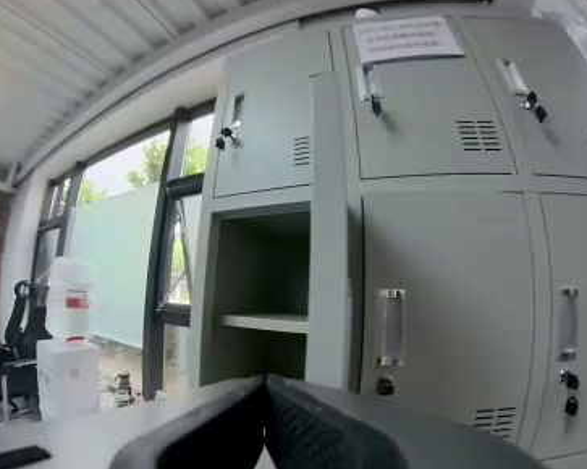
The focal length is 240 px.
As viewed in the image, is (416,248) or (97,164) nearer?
(416,248)

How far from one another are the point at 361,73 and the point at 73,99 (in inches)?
106.94

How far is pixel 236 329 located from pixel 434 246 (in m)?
0.435

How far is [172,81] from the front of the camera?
1.437 metres

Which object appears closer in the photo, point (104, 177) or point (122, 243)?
point (122, 243)

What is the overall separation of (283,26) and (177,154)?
3.544ft

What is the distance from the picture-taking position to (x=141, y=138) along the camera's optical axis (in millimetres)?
1861

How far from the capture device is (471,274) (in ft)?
0.988

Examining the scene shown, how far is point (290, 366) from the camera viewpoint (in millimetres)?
686

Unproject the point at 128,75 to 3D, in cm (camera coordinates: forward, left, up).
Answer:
(147.4, 123.3, 126.2)

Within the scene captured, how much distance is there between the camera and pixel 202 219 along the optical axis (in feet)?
1.573

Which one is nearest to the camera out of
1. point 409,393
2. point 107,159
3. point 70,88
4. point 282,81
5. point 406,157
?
point 409,393

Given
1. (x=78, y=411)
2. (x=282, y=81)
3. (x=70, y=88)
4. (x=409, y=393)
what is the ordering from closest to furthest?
(x=409, y=393)
(x=282, y=81)
(x=78, y=411)
(x=70, y=88)

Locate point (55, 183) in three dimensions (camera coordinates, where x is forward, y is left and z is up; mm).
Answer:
(2471, 3241, 778)

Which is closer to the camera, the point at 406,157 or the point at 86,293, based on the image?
the point at 406,157

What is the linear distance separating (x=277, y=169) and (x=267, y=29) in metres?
1.346

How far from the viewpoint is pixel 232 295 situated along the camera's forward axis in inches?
20.57

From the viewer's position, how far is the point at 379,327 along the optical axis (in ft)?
1.051

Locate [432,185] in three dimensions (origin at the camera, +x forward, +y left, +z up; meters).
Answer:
(0.352, -0.213, 0.077)

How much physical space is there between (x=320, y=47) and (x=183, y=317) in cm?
141.8

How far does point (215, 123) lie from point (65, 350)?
52.77 inches

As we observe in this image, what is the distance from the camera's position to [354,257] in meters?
0.359

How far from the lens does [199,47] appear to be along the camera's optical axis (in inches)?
51.33
